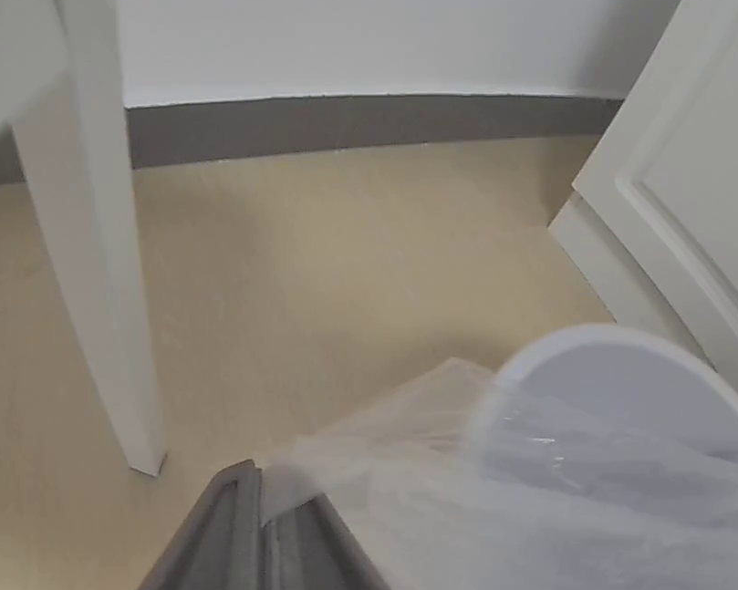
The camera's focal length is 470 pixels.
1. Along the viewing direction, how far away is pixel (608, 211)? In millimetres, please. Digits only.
576
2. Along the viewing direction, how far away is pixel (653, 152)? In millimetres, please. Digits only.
504
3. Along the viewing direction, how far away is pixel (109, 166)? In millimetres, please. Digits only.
121
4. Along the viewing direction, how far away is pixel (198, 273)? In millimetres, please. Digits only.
472
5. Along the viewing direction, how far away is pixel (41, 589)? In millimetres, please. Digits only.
265
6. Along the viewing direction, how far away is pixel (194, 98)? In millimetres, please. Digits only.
493
